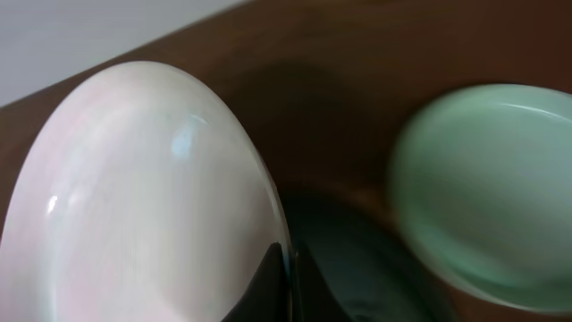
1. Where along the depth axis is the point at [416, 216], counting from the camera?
About 27.6 cm
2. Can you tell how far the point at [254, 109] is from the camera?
About 36.5 cm
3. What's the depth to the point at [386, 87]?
About 33.5 cm
